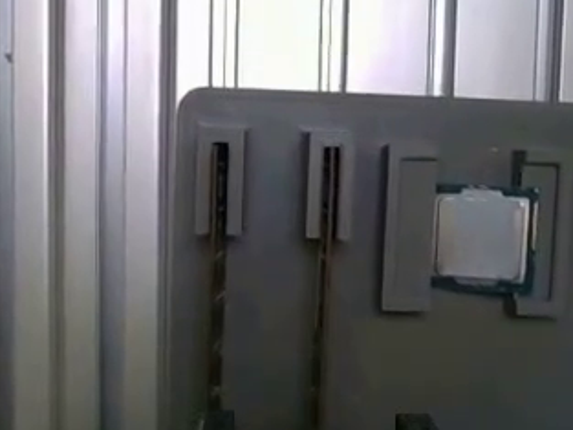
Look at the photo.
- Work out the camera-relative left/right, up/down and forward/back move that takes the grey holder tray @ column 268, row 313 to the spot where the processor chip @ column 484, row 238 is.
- 2.9 inches right, 1.1 inches up, 0.3 inches back
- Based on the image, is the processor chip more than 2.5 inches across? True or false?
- false
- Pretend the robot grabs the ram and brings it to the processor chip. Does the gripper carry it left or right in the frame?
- right
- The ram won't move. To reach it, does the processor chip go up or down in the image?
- down
